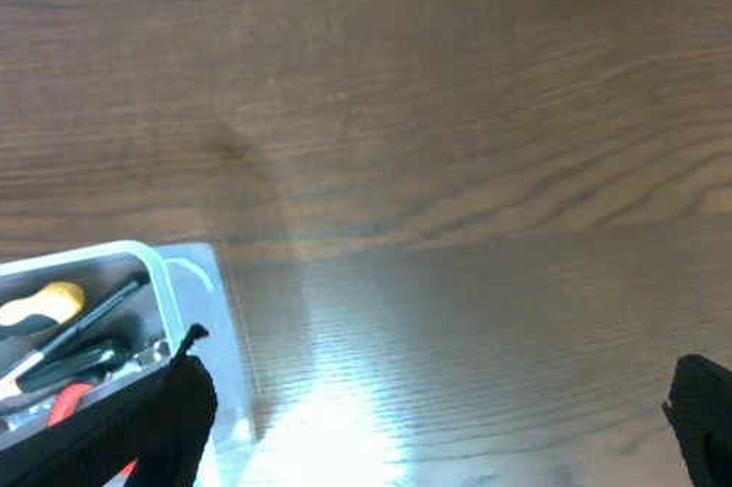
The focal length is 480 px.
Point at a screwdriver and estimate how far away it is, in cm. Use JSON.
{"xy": [24, 317], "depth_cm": 31.4}
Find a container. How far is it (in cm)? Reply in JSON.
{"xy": [184, 302], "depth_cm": 35.0}
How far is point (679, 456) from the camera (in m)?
0.370
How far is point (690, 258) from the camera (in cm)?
36.2
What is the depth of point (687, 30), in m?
0.353
